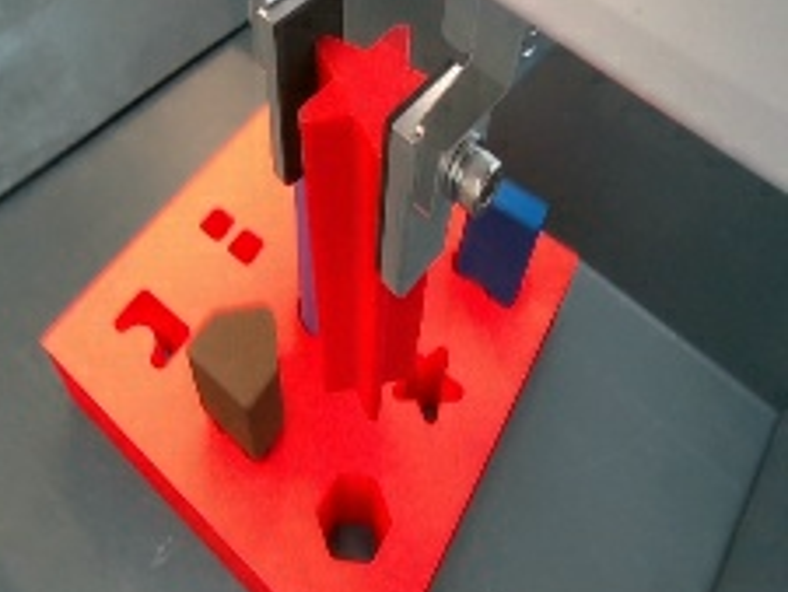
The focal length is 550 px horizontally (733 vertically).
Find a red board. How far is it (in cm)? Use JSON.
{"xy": [229, 239], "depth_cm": 34.3}
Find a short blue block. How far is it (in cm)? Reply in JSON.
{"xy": [495, 246], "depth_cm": 30.4}
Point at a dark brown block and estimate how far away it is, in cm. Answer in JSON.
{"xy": [232, 359], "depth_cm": 24.4}
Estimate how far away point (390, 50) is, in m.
0.137
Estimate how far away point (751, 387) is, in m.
0.350
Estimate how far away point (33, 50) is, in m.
0.438
